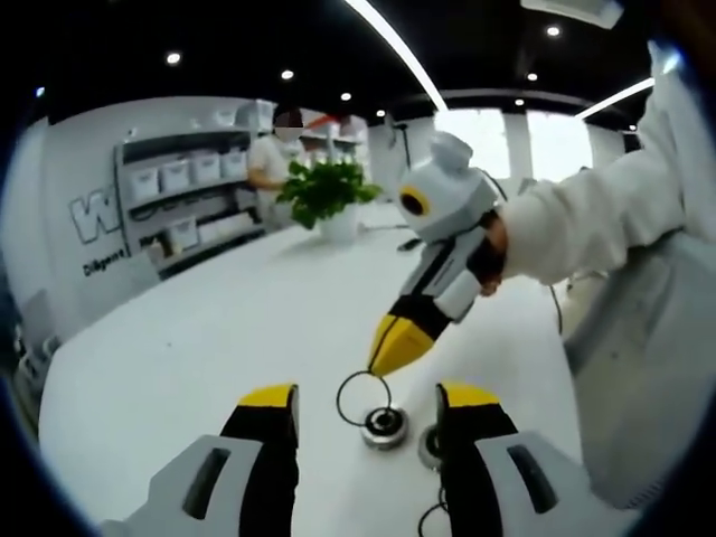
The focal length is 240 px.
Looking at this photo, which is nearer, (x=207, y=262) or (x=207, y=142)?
(x=207, y=262)

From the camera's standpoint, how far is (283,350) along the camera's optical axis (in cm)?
30.0

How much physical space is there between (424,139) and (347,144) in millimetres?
1832

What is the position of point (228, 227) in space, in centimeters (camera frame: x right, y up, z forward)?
(-143.5, 50.0, 220.0)

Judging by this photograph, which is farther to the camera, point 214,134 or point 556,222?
point 214,134

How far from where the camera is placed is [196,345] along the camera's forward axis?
0.318m

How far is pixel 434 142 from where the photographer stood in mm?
164

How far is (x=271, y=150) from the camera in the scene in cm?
131.0

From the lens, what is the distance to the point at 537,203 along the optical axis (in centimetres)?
16.2

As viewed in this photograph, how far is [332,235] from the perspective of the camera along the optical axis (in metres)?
0.816

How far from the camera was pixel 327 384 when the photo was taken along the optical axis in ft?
0.786

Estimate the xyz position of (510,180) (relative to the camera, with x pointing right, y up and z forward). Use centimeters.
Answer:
(305.9, 196.5, 400.4)

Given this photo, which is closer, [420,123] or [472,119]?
[472,119]

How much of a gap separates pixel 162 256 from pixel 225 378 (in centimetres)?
214.0

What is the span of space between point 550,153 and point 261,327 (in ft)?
18.654

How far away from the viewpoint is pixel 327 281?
0.511 m

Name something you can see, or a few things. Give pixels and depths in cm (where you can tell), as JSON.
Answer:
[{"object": "ring", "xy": [364, 396]}, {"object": "wheel", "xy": [383, 427], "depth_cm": 16.2}, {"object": "potted plant", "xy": [326, 194], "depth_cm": 72.4}]

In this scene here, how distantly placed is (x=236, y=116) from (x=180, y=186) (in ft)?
3.891
